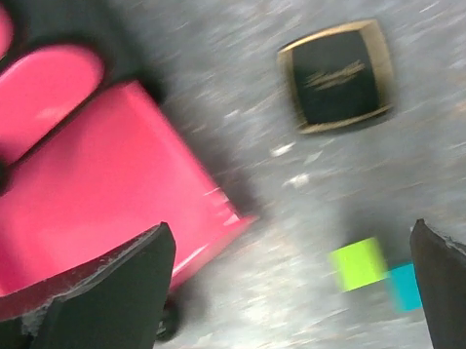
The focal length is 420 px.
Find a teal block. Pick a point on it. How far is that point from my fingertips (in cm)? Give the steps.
Where the fingertips would meet: pixel (291, 233), depth ≈ 15.0 cm
Teal block: pixel (405, 288), depth ≈ 24.0 cm
Forward = object depth - fingertip depth = 24.0 - 15.0 = 9.0 cm
Right of the fingertips ≈ 6.4 cm
Down from the fingertips ≈ 4.2 cm
Total distance = sqrt(forward^2 + right^2 + down^2) = sqrt(9.0^2 + 6.4^2 + 4.2^2) = 11.8 cm
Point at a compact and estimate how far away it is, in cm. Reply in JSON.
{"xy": [337, 74], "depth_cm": 26.4}
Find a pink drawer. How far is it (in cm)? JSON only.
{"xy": [94, 194], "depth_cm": 31.5}
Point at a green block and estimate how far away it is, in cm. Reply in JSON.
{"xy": [361, 264], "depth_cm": 24.7}
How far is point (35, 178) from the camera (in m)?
0.321
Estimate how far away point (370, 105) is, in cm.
25.9
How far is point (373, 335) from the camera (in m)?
0.265
